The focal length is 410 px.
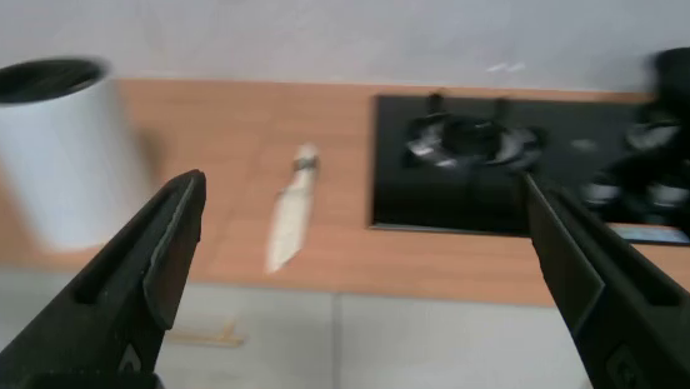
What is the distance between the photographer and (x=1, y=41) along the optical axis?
98.2 cm

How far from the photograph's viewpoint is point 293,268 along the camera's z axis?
1.663 ft

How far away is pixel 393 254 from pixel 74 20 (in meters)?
0.947

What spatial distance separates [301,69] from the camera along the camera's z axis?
0.988 metres

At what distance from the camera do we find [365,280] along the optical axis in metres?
0.501

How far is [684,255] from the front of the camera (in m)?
0.516

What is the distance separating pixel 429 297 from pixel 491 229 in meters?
0.147

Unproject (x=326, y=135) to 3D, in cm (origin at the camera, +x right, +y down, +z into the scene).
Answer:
(-3.3, -10.5, 73.1)

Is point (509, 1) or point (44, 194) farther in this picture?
point (509, 1)

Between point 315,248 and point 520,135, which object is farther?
point 520,135

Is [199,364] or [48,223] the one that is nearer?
[48,223]

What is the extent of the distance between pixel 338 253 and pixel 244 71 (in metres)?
0.651

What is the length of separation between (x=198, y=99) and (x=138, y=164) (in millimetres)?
318

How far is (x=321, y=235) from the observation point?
1.789 ft

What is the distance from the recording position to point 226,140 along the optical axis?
712mm

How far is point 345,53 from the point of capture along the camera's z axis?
37.77 inches

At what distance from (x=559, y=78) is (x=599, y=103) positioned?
0.511 feet

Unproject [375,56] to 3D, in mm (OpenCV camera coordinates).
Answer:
(72, -324, 961)

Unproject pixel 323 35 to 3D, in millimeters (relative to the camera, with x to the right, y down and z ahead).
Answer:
(-50, -364, 931)

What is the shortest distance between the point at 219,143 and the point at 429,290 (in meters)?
0.434

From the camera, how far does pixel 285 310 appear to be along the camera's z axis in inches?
23.21
